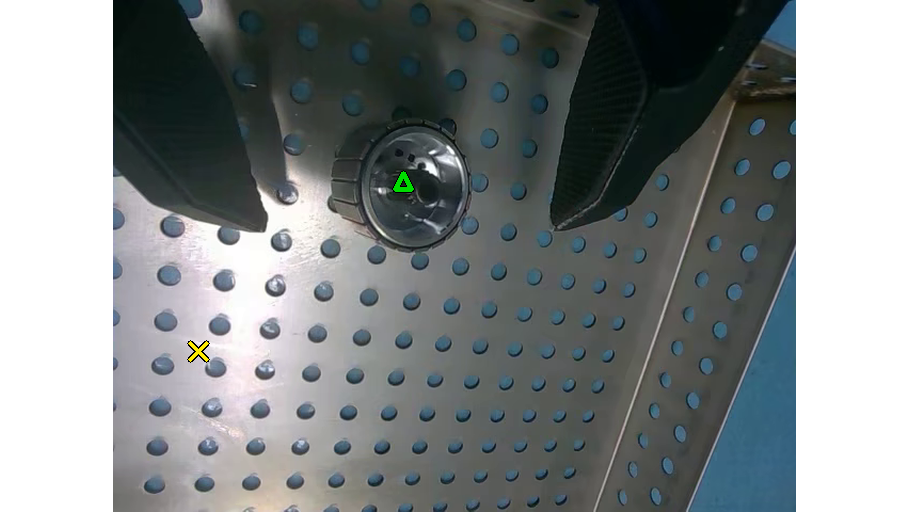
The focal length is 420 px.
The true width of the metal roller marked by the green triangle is 3.9 cm.
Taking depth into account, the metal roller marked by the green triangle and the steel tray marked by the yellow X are 8.6 cm apart.
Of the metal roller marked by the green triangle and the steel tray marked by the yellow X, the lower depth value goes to the metal roller.
